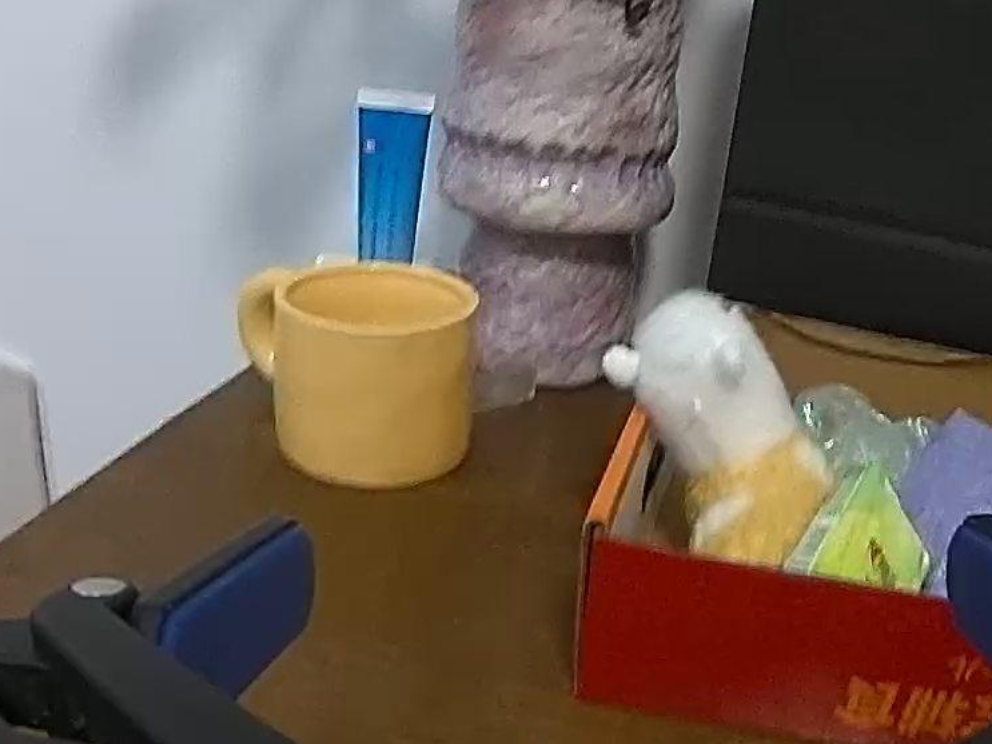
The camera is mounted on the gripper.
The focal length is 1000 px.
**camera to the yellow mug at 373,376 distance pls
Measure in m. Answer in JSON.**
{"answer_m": 0.417}

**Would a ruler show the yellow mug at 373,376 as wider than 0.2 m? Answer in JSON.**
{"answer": false}

